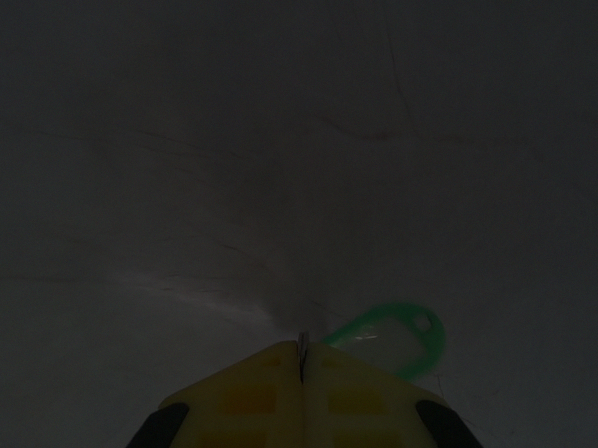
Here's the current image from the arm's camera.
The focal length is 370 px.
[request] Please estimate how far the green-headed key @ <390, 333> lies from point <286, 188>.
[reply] 2.5 inches
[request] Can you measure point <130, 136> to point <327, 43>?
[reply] 2.6 inches
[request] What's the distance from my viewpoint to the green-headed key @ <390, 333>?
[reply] 5.1 inches
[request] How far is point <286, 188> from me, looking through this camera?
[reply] 4.6 inches
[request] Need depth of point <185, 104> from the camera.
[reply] 4.4 inches
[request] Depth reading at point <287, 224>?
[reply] 4.8 inches
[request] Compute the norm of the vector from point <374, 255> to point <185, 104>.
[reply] 3.0 inches
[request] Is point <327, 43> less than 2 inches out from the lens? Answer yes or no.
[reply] no
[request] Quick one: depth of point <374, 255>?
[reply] 4.9 inches
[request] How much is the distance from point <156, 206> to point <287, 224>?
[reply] 1.7 inches
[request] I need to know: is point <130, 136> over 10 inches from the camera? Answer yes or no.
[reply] no
